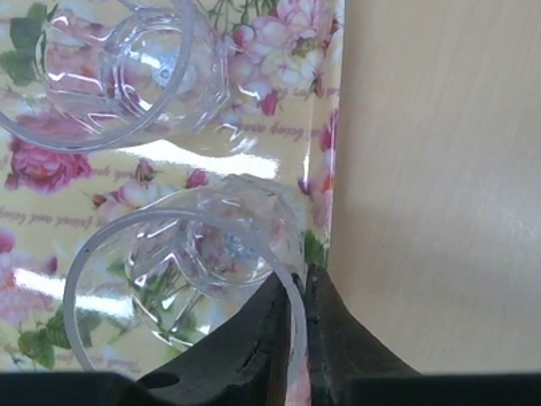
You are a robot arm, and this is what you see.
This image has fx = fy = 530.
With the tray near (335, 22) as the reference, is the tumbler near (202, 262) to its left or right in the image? Left.
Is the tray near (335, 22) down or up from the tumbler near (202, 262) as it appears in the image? Up.
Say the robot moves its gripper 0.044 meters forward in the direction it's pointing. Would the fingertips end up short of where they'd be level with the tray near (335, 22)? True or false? True.
